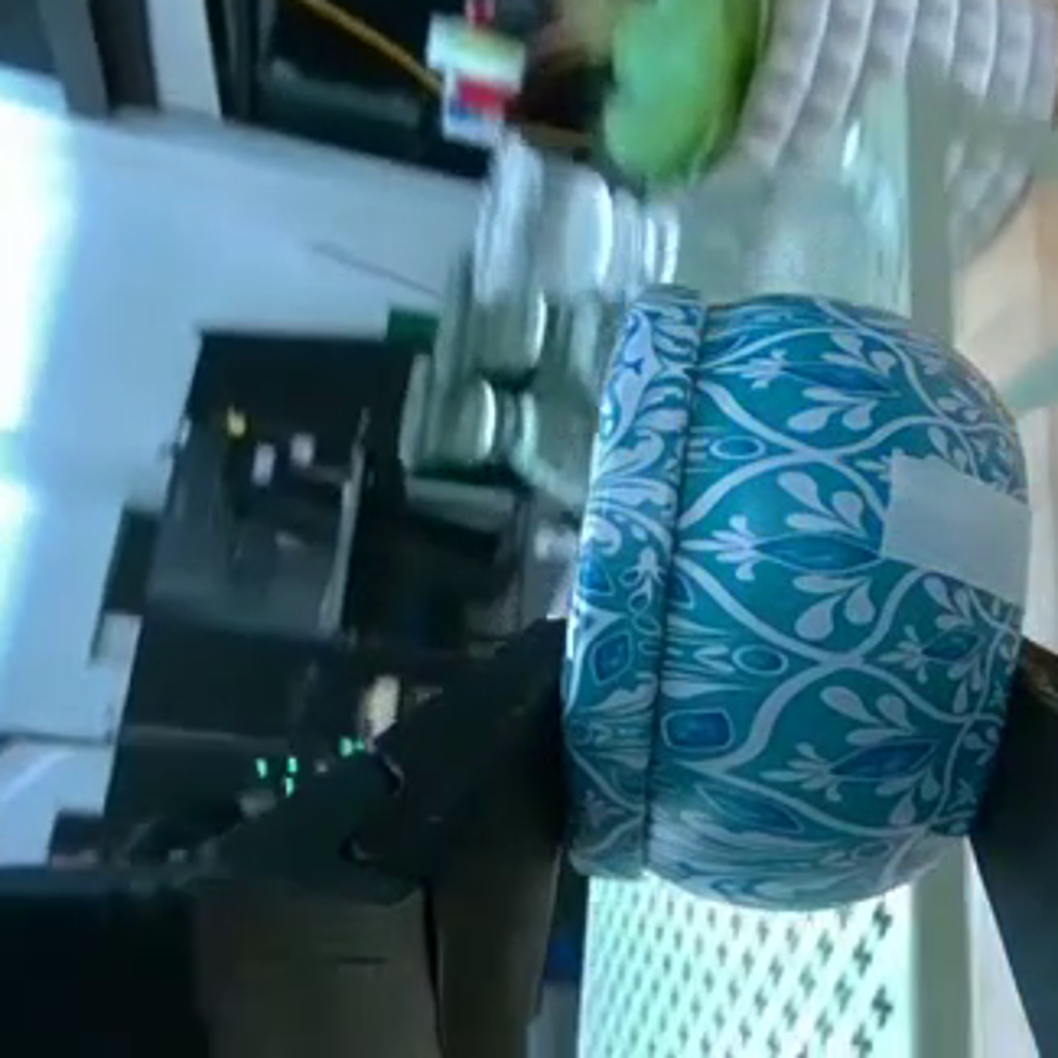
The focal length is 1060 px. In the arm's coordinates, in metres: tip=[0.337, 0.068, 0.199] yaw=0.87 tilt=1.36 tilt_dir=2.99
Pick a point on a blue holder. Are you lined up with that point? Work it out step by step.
Blue holder: pixel (799, 584)
Going straight down, the gripper lands: right of the picture
Offset right in the picture: about 0.027 m, after correcting for the viewing angle (in raw pixels, the point is left of the landing spot)
Offset up in the picture: about -0.007 m
Picture right, in the arm's axes = (cos(yaw), sin(yaw)) = (cos(0.87), sin(0.87)) = (0.645, 0.764)
Picture up, in the arm's axes = (-sin(yaw), cos(yaw)) = (-0.764, 0.645)
Move = offset right * picture right + offset up * picture up = 0.027 * (0.645, 0.764) + (-0.007) * (-0.764, 0.645) = (0.023, 0.016) m
Target = tip + move = (0.337, 0.068) + (0.023, 0.016) = (0.360, 0.084) m
Distance to move = sqrt(0.023^2 + 0.016^2) = 0.028 m
Lined up (within 0.02 m)? 0.028 >= 0.02, so no
